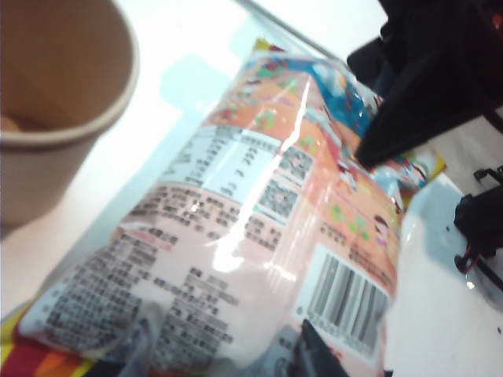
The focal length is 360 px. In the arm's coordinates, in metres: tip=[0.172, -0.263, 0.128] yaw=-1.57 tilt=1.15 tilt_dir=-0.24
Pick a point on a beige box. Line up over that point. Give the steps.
Beige box: pixel (55, 94)
Where the gripper would land: (223, 332)
Offset right in the image ~ -0.068 m
Offset up in the image ~ 0.103 m
Image right, in the arm's axes = (cos(yaw), sin(yaw)) = (cos(-1.57), sin(-1.57)) = (0.001, -1.000)
Image up, in the arm's axes = (-sin(yaw), cos(yaw)) = (1.000, 0.001)
Move = offset right * image right + offset up * image up = -0.068 * (0.001, -1.000) + 0.103 * (1.000, 0.001) = (0.103, 0.068) m
Goal = tip + move = (0.172, -0.263) + (0.103, 0.068) = (0.275, -0.195) m
Distance to move = sqrt(0.103**2 + 0.068**2) = 0.123 m
Lined up already (within 0.02 m)? 0.123 >= 0.02, so no
